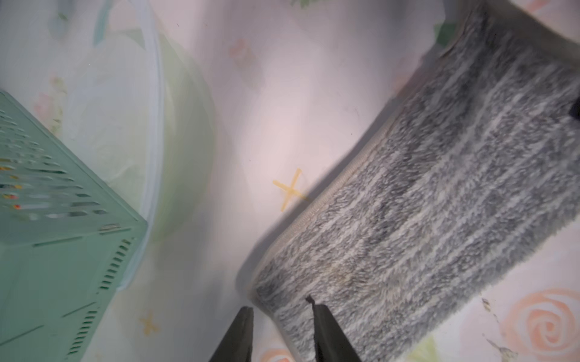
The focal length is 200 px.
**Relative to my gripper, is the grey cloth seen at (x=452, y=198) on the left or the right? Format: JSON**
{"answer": "right"}

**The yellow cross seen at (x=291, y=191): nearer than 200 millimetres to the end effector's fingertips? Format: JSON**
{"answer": true}

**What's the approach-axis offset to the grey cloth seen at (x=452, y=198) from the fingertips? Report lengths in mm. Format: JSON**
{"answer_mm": 47}

